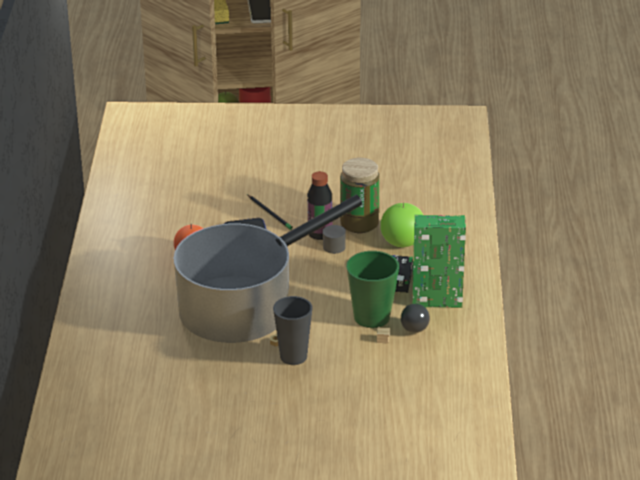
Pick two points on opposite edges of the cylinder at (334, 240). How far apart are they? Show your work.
Real size ≈ 5.2 cm
Opposite edges: (334, 225), (334, 253)
Size in pixels = 253 - 225 = 28 px
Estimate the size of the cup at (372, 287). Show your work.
Real size ≈ 13.2 cm
Opposite edges: (372, 251), (372, 327)
Size in pixels = 327 - 251 = 76 px
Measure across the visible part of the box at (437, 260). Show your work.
Real size ≈ 8.7 cm
Opposite edges: (413, 260), (463, 261)
Size in pixels = √((463 - 413)² + (261 - 260)²) = 50 px
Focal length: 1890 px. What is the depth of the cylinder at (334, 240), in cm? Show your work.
Distance from the camera = focal length × real size / size in pixels = 1890 × 5.2 / 28 = 351.0 cm
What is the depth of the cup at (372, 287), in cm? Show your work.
Distance from the camera = focal length × real size / size in pixels = 1890 × 13.2 / 76 = 328.3 cm
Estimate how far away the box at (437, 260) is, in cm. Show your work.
Distance from the camera = focal length × real size / size in pixels = 1890 × 8.7 / 50 = 328.9 cm
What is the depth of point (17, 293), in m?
3.324
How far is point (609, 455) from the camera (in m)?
4.156
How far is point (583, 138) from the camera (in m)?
5.242
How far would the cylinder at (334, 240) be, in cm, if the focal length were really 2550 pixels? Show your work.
Distance from the camera = focal length × real size / size in pixels = 2550 × 5.2 / 28 = 473.6 cm
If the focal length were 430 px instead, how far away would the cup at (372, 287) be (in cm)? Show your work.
Distance from the camera = focal length × real size / size in pixels = 430 × 13.2 / 76 = 74.7 cm
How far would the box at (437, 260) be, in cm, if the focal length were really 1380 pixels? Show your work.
Distance from the camera = focal length × real size / size in pixels = 1380 × 8.7 / 50 = 240.1 cm
